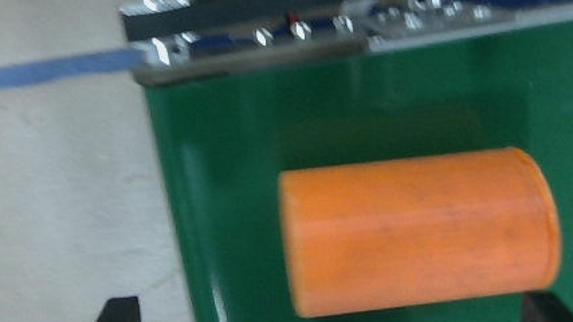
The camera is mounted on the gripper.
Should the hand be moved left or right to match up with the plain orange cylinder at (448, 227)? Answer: right
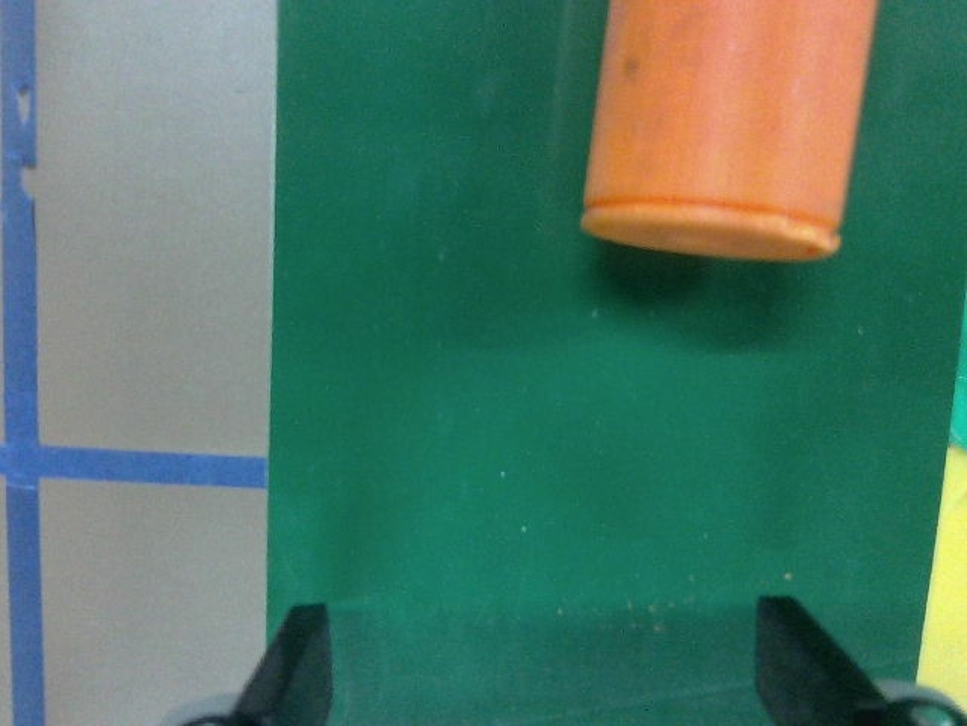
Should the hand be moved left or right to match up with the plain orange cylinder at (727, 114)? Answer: right
